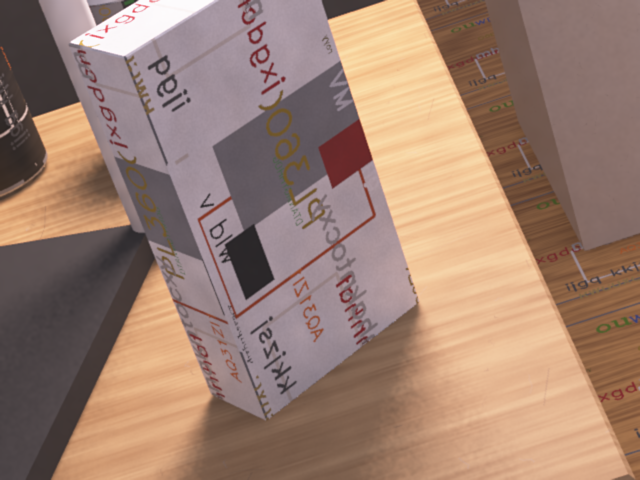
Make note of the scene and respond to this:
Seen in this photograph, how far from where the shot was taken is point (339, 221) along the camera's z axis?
77.1 cm

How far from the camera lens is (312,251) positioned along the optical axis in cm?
76.5

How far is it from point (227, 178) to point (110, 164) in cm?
18.5

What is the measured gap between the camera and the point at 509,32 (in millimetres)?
2385

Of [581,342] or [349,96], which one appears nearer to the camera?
[349,96]

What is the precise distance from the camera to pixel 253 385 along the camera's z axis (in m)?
0.76

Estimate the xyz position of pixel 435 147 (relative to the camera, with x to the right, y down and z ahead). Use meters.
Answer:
(0.060, -0.048, 0.935)

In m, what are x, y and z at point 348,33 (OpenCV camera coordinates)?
(0.017, -0.126, 1.093)

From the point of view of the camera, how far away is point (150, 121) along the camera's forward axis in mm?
697

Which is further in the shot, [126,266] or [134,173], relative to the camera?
[126,266]

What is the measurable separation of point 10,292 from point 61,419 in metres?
0.13

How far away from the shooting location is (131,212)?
35.89 inches

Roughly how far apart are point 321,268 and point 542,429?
12.4 cm

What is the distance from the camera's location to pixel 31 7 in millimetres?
1302

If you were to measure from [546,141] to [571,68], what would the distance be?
0.583ft

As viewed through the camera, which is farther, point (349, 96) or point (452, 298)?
point (452, 298)

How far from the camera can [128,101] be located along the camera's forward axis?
70.0 cm

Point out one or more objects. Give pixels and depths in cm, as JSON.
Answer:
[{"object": "box", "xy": [250, 186], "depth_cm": 73.5}]
